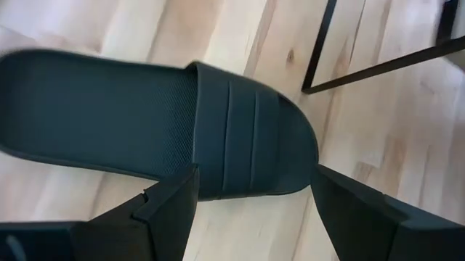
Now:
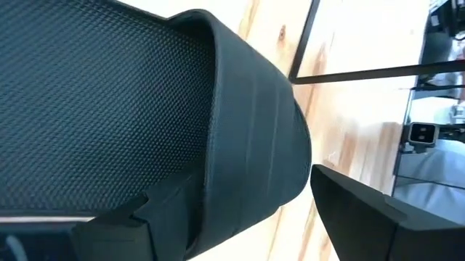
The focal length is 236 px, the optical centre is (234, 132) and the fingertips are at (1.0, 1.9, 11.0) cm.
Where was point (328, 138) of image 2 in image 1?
[361, 141]
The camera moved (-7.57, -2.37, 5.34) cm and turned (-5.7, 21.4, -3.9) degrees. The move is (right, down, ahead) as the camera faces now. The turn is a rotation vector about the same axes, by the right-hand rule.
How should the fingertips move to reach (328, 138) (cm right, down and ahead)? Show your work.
In image 1: (361, 141)
Lens distortion: small
Without the rotation = (361, 141) rotated by (5.7, -21.4, 3.9) degrees = (262, 122)
Parallax in x = 262 - 328 = -66 px
Pixels from centre = 262 - 234 = 28 px
Depth = (focal length × move right - pixels from centre × move ahead) / parallax = (236 × (-7.57) - 28 × 5.34) / (-66) = (-1786.52 - 149.52) / (-66) = -1936.04 / (-66) = 29.3 cm
Right of the camera = (x - centre x) × depth / focal length = (328 - 234) × 29.3 / 236 = 11.7 cm
Down from the camera = (y - centre y) × depth / focal length = (138 - 132) × 29.3 / 236 = 0.7 cm
From the fingertips = (right, down, depth) - fingertips = (11.7, 0.7, 29.3) - (1.0, 1.9, 11.0) = (10.7, -1.2, 18.3) cm
Is that point where the fingertips would close? no
